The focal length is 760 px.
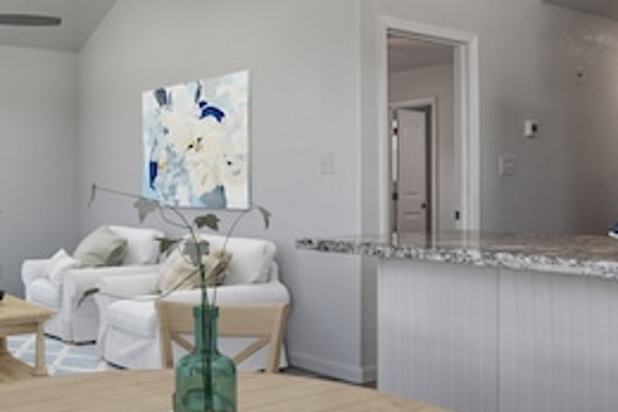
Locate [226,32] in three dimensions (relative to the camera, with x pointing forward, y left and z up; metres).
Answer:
(5.36, 0.60, 1.23)

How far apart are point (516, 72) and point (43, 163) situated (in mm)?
4220

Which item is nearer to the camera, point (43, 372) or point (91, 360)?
point (43, 372)

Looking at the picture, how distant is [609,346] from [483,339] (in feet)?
1.12

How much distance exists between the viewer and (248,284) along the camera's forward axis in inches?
184

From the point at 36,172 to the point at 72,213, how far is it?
0.54 metres

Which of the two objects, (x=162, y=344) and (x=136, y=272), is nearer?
(x=162, y=344)

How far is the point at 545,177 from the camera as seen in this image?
5.70 m

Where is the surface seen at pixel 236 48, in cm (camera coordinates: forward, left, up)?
(527, 52, 109)

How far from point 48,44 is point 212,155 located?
2.60 metres

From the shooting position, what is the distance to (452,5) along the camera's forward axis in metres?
4.99

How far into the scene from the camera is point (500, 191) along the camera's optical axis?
537cm

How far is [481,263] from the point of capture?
2036 millimetres

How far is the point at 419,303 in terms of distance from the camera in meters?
2.47

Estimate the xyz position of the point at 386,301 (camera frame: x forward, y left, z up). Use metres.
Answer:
(2.55, -0.23, -0.31)

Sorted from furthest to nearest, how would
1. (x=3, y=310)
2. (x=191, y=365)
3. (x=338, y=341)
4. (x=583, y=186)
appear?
(x=583, y=186) > (x=338, y=341) > (x=3, y=310) > (x=191, y=365)

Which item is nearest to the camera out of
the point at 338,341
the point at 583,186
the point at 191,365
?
the point at 191,365

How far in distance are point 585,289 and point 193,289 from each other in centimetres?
270

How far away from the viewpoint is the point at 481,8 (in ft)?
17.0

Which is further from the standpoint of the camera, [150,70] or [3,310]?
[150,70]

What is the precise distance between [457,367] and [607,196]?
426 centimetres

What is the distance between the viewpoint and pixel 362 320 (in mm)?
4483

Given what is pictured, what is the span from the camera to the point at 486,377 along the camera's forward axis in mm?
2339
